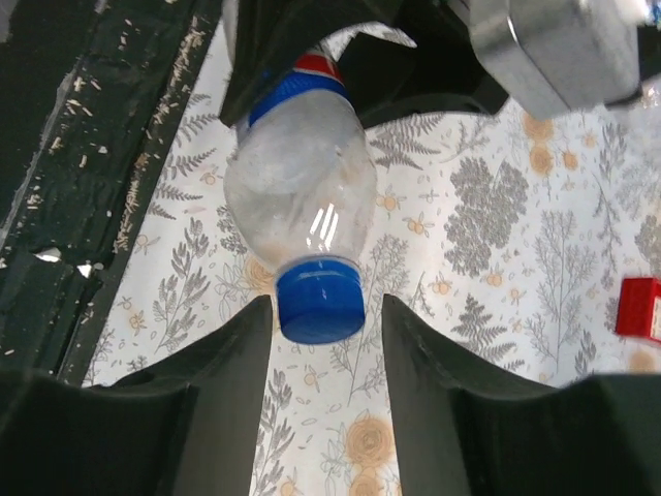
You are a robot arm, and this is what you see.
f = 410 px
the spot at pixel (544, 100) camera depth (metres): 0.102
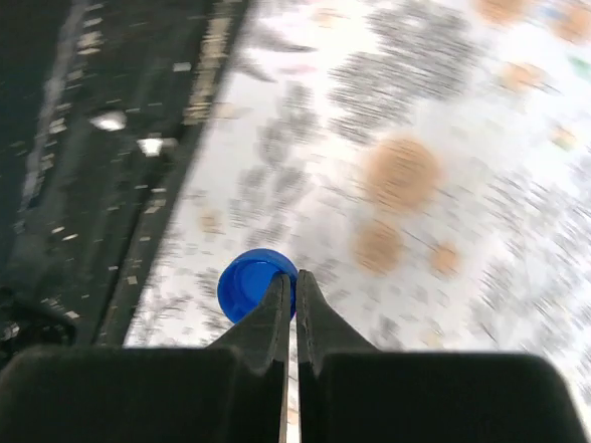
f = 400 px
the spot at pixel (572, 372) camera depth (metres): 0.228
